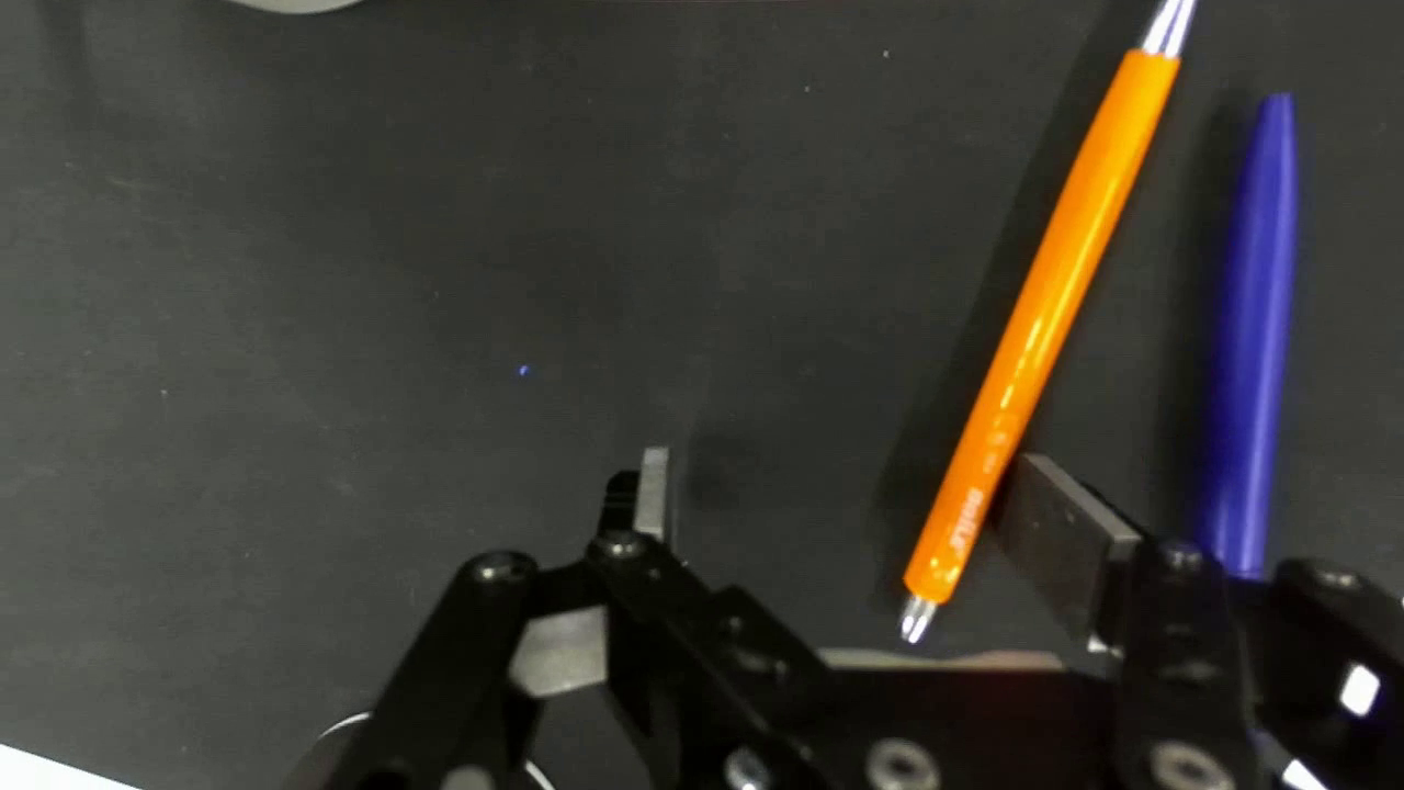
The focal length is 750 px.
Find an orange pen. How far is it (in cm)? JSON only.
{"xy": [1123, 127], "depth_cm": 13.0}
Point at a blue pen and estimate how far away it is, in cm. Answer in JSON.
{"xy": [1250, 349], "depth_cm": 14.1}
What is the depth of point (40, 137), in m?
0.171
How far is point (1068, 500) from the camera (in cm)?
13.4
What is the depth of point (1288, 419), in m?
0.149
